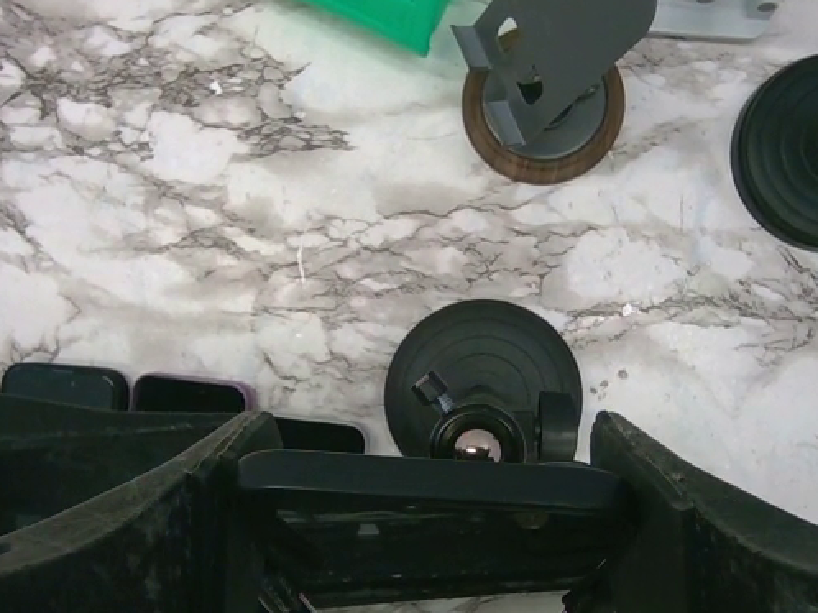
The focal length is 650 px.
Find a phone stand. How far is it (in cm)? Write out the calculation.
Location: (480, 378)
Edge pixels: (388, 374), (582, 386)
Apparent span = √((582 - 388)² + (386 - 374)²) = 194 px
Physical span ≈ 11.0 cm
Depth = focal length × physical span / apparent span = 650 × 11.0 / 194 = 36.9 cm
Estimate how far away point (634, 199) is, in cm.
37.3
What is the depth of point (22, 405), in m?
0.160
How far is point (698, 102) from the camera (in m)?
0.373
